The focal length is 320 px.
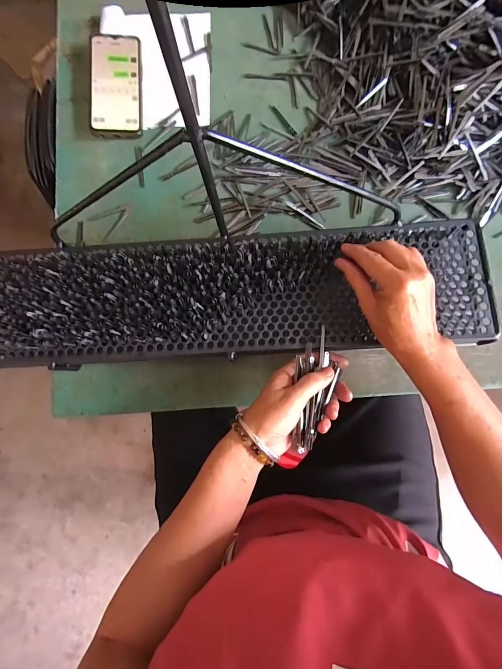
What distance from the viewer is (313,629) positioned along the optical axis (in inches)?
8.34

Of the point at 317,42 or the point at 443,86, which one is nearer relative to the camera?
the point at 443,86

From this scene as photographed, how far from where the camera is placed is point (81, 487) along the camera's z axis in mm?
1033

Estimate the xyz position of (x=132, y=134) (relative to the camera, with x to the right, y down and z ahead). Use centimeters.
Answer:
(-18.0, -30.5, 49.4)

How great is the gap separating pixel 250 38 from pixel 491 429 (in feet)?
2.098

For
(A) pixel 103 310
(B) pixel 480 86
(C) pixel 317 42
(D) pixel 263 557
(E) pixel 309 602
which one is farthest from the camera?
(C) pixel 317 42

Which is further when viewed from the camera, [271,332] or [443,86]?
[443,86]

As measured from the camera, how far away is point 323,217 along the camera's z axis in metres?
0.459

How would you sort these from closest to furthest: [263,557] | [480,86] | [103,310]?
[263,557] → [103,310] → [480,86]

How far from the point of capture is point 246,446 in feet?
1.004

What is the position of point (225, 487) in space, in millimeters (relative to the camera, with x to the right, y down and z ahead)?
(-24, 146, 309)

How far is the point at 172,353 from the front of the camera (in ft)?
1.225

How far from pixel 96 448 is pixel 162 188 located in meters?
0.873

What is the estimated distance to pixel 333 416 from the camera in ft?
1.092

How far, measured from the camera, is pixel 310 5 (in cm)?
49.1

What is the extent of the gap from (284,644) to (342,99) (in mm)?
622

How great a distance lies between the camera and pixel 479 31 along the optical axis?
0.428 m

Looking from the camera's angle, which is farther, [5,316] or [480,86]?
[480,86]

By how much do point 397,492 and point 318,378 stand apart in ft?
0.778

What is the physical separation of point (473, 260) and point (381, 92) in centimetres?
28.7

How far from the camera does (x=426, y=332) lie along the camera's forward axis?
310 millimetres

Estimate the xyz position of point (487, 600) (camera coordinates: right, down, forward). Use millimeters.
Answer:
(169, 190, 232)

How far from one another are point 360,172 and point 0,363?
54.2 cm
